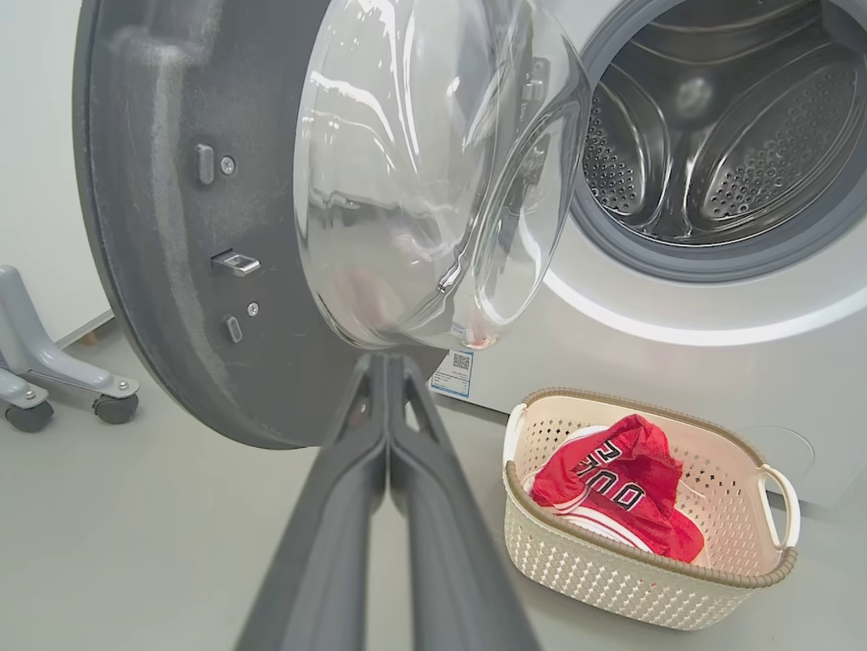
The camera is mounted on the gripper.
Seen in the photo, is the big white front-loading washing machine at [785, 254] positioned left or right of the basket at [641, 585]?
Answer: Right.
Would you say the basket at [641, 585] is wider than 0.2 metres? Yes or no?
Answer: Yes.
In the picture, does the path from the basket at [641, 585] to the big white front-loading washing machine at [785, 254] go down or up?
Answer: Up.
